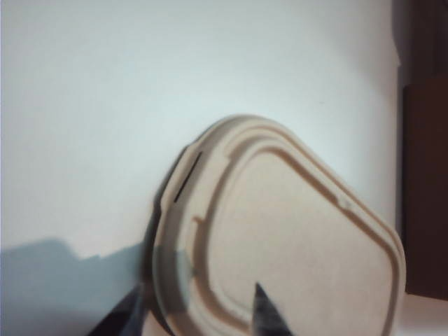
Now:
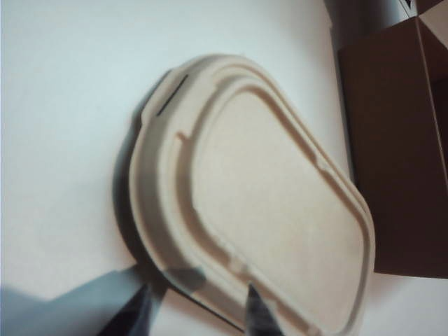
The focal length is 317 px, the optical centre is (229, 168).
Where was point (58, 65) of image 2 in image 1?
[199, 107]
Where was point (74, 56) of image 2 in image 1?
[209, 101]
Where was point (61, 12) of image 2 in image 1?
[204, 72]
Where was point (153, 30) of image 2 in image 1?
[258, 83]
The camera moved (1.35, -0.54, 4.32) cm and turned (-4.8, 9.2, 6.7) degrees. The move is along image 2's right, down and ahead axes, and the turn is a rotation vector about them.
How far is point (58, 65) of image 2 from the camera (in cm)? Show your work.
Same point in image 1: (199, 107)
Lens distortion: small
Without the rotation = (199, 107) rotated by (4.8, -9.2, -6.7) degrees = (136, 84)
Disparity in x = 136 − 58 = 78 px
Pixels from centre = 136 − 229 = -93 px
Depth = (focal length × move right − pixels from centre × move ahead) ÷ disparity = (317 × 1.35 − (-93) × 4.32) ÷ 78 = (427.95 − (-401.76)) ÷ 78 = 829.71 ÷ 78 = 10.6 cm
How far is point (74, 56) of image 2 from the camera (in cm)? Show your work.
Same point in image 1: (209, 101)
Lens distortion: small
Without the rotation = (209, 101) rotated by (4.8, -9.2, -6.7) degrees = (146, 77)
Disparity in x = 146 − 74 = 72 px
Pixels from centre = 146 − 229 = -83 px
Depth = (focal length × move right − pixels from centre × move ahead) ÷ disparity = (317 × 1.35 − (-83) × 4.32) ÷ 72 = (427.95 − (-358.56)) ÷ 72 = 786.51 ÷ 72 = 10.9 cm
